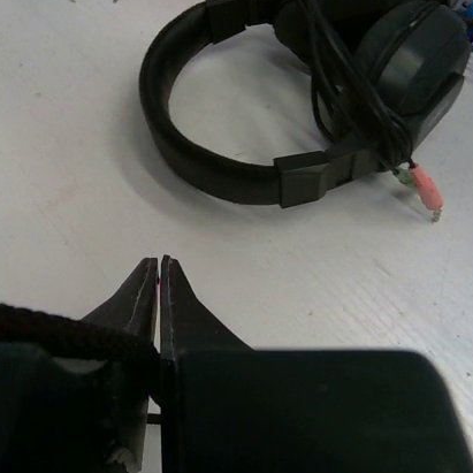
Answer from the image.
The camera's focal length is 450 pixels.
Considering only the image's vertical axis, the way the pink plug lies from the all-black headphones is down.
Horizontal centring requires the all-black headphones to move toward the left.
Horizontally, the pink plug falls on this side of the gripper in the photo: right
